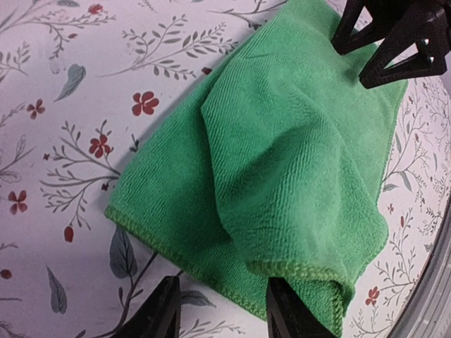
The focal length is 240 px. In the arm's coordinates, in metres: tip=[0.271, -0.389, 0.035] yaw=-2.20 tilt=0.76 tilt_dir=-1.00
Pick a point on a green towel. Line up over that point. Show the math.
Green towel: pixel (254, 186)
Where the gripper would land: (210, 277)
Offset right in the image ≈ 0.014 m
Offset up in the image ≈ 0.044 m
Image right, in the arm's axes = (cos(yaw), sin(yaw)) = (cos(-2.20), sin(-2.20)) = (-0.589, -0.808)
Image up, in the arm's axes = (-sin(yaw), cos(yaw)) = (0.808, -0.589)
Move = offset right × image right + offset up × image up = 0.014 × (-0.589, -0.808) + 0.044 × (0.808, -0.589) = (0.027, -0.037) m
Goal = tip + move = (0.271, -0.389) + (0.027, -0.037) = (0.298, -0.426) m
Length of the move = √(0.027² + (-0.037)²) = 0.046 m
Lined up before moving (within 0.02 m)? 0.046 ≥ 0.02, so no
